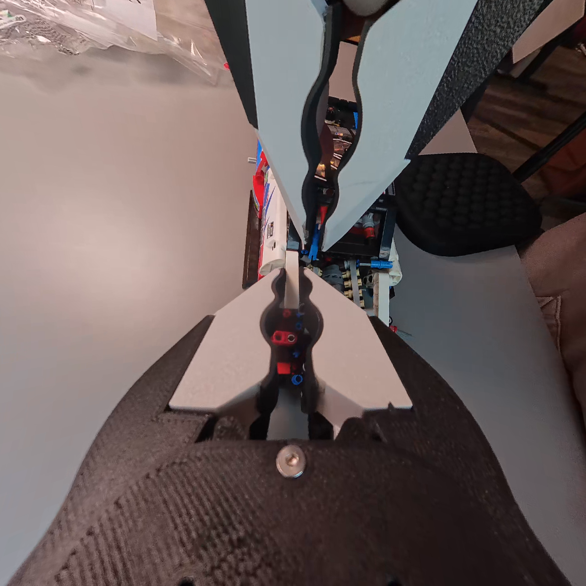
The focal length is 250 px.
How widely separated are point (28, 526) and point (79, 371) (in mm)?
73

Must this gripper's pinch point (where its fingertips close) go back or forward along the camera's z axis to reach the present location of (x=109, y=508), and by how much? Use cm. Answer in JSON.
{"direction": "back", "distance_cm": 10.9}

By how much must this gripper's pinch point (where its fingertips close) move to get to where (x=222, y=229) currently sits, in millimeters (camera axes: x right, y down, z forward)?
(-61, -41, 59)

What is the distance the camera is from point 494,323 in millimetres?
225

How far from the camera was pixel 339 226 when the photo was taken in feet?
0.401

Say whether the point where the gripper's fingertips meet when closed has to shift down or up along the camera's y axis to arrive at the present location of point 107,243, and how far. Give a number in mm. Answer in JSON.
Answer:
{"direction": "up", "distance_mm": 23}

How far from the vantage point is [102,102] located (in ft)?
0.803

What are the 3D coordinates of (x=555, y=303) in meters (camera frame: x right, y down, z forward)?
(0.256, 0.010, 0.240)

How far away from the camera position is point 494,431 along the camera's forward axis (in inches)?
7.22

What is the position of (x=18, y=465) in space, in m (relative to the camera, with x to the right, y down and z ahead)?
(-0.143, 0.090, 0.128)

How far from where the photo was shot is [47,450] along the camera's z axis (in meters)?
0.132

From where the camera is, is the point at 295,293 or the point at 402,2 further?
the point at 295,293

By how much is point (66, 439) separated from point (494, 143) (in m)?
2.562

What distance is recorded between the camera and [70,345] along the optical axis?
154mm

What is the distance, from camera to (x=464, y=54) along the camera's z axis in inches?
2.67

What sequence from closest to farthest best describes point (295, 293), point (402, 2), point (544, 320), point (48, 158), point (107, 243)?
point (402, 2), point (295, 293), point (107, 243), point (48, 158), point (544, 320)

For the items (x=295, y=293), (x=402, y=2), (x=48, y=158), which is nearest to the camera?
(x=402, y=2)

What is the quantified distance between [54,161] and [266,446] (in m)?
0.287

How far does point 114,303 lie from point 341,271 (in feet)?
0.522

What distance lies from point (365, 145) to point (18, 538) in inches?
9.25

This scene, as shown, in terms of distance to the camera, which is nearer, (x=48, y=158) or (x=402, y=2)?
(x=402, y=2)

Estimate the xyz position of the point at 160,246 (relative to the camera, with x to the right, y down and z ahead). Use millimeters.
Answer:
(-104, -36, 194)

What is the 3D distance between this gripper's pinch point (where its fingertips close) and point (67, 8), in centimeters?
35.8

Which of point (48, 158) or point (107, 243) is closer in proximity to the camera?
point (107, 243)

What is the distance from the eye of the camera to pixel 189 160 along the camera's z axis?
0.236 m

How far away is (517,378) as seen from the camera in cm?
20.6

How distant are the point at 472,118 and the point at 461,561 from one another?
2650 millimetres
